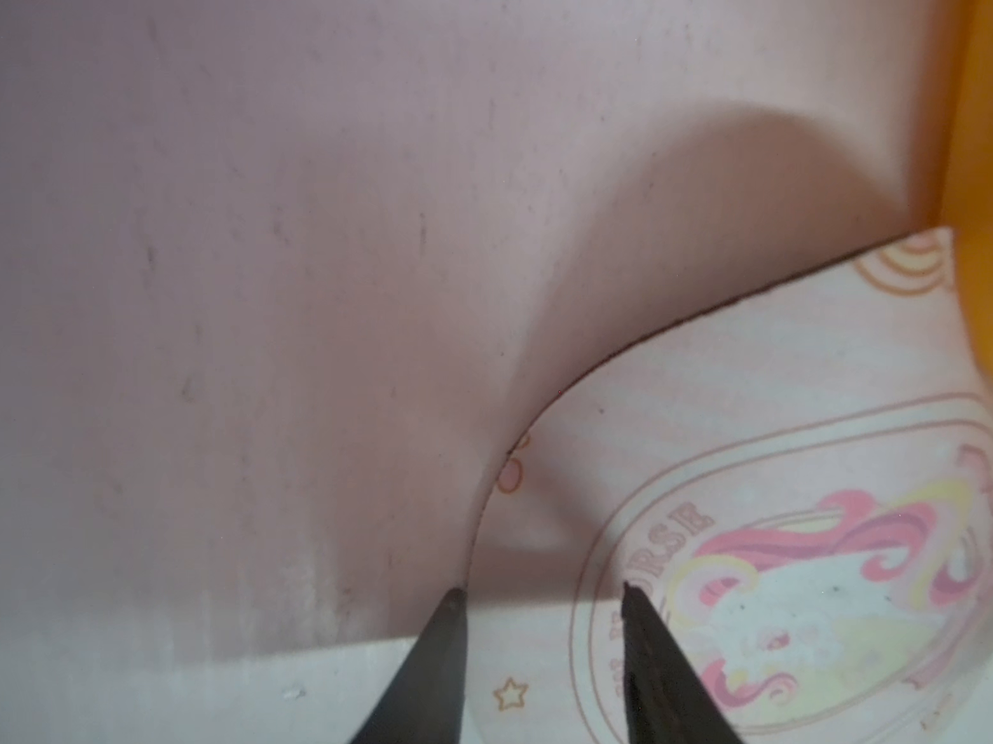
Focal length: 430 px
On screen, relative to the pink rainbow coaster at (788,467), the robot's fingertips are lower.
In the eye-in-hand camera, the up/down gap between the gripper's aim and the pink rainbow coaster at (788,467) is 0.03 m up.
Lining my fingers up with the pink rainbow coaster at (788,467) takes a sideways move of 0.05 m to the right.
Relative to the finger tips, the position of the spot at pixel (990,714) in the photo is lower.
